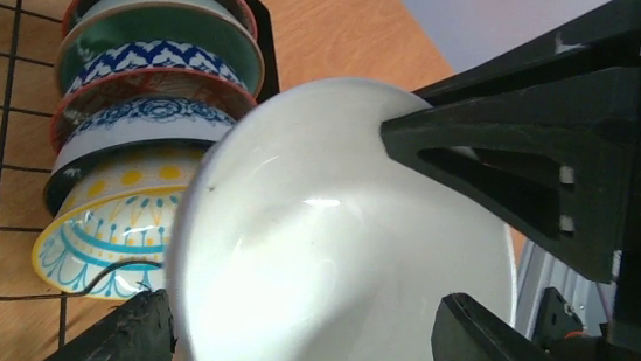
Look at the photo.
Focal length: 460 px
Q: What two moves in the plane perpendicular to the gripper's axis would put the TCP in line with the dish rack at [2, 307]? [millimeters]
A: Move the gripper 163 mm to the left and 109 mm down.
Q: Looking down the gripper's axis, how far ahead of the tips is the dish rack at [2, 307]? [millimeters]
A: Approx. 111 mm.
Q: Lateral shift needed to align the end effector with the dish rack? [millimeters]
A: Looks like 163 mm to the left.
